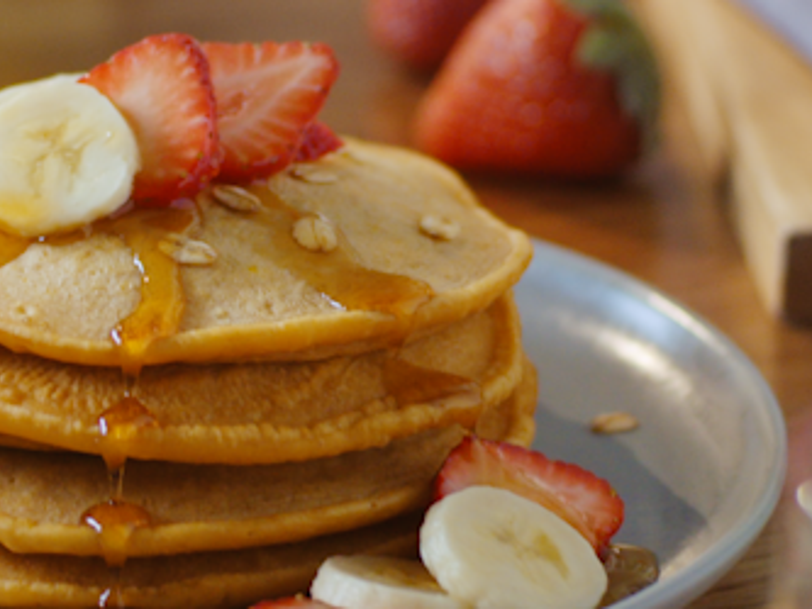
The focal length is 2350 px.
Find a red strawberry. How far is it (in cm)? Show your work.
Location: (537, 485)
Opposite edges: (449, 451), (618, 515)
Span in pixels = sqrt((618 - 449)^2 + (515 - 451)^2) = 181 px
Real span: about 2.9 cm
Distance = focal length * real span / span in pixels = 2350 * 2.9 / 181 = 37.7 cm
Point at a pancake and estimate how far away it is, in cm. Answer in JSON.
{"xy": [98, 398], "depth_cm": 36.4}
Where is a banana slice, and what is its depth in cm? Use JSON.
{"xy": [49, 161], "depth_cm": 37.7}
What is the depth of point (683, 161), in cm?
60.2
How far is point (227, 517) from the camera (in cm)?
36.5
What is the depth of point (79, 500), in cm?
36.7
